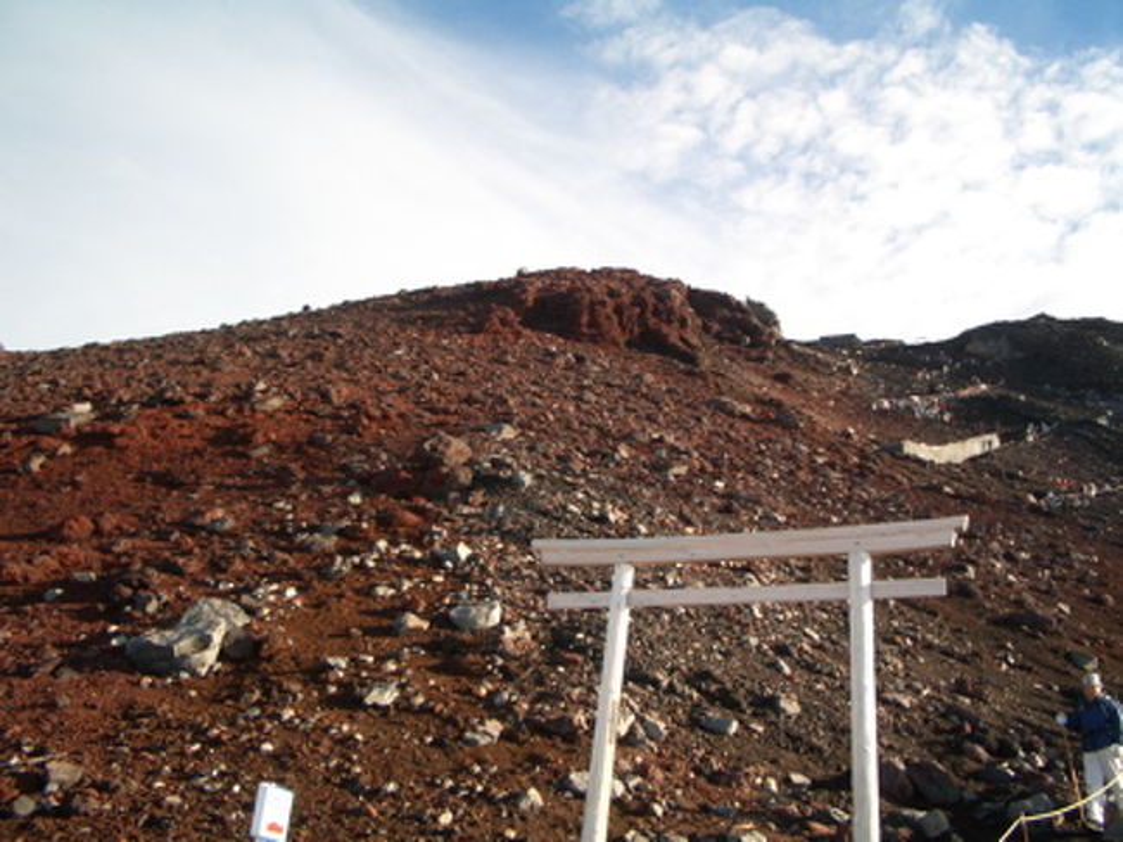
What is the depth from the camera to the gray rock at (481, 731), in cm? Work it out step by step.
Edge pixels: (467, 742), (502, 724)
Actual span parallel to the image plane ≈ 29.5 cm
Apparent span = sqrt((502 - 467)^2 + (742 - 724)^2) = 39 px
Focal length ≈ 840 px
Distance = focal length * actual span / apparent span = 840 * 29.5 / 39 = 635.4 cm
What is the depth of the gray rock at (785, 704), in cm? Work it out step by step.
Edge pixels: (773, 706), (801, 706)
Actual span parallel to the image plane ≈ 25.0 cm
Apparent span = 801 - 773 = 28 px
Distance = focal length * actual span / apparent span = 840 * 25.0 / 28 = 750.0 cm
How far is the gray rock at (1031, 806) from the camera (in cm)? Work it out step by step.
Edge pixels: (1006, 811), (1053, 799)
Actual span parallel to the image plane ≈ 37.5 cm
Apparent span = sqrt((1053 - 1006)^2 + (811 - 799)^2) = 49 px
Distance = focal length * actual span / apparent span = 840 * 37.5 / 49 = 642.9 cm
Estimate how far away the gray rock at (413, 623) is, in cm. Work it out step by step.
Edge pixels: (393, 628), (427, 620)
Actual span parallel to the image plane ≈ 31.9 cm
Apparent span = sqrt((427 - 393)^2 + (628 - 620)^2) = 35 px
Distance = focal length * actual span / apparent span = 840 * 31.9 / 35 = 765.6 cm
